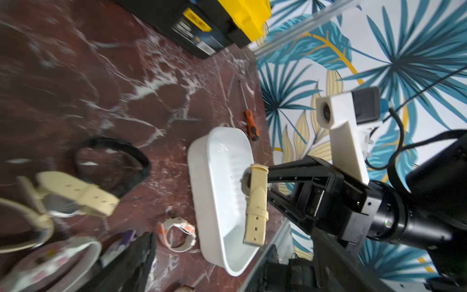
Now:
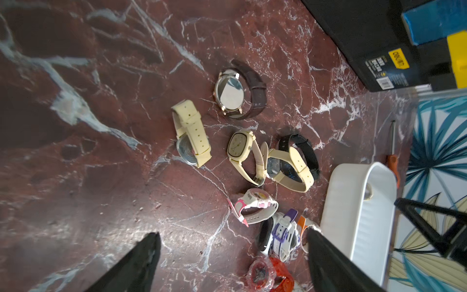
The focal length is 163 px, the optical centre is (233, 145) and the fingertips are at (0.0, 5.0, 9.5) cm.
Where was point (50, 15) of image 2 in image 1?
out of view
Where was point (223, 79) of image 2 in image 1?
out of view
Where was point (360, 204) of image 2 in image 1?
[211, 179]
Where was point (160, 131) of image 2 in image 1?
out of view
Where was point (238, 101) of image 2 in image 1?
out of view
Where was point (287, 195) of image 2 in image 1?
[127, 213]
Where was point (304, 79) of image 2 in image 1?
[86, 63]
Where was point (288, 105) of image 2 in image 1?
[67, 104]
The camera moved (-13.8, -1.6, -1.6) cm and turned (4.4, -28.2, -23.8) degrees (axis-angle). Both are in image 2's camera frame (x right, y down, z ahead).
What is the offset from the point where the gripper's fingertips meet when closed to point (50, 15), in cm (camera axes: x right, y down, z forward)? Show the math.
Same point in image 1: out of view, so can't triangulate
Depth by eye: about 12.4 cm
Right of the camera: about -13.9 cm
Down from the camera: about -9.2 cm
From the fingertips = (right, down, depth) - fingertips = (-13.9, -9.2, 12.4) - (0.0, 5.0, 9.5) = (-13.9, -14.2, 2.9) cm
Would the fingertips close on that exact spot? no
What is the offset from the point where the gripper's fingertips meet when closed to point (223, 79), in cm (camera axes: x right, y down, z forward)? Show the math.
Same point in image 1: out of view, so can't triangulate
Depth by eye: about 18.9 cm
Right of the camera: about -1.1 cm
Down from the camera: about -7.1 cm
From the fingertips = (right, down, depth) - fingertips = (-1.1, -7.1, 18.9) - (0.0, 5.0, 9.5) = (-1.1, -12.1, 9.4) cm
Would the fingertips close on that exact spot? no
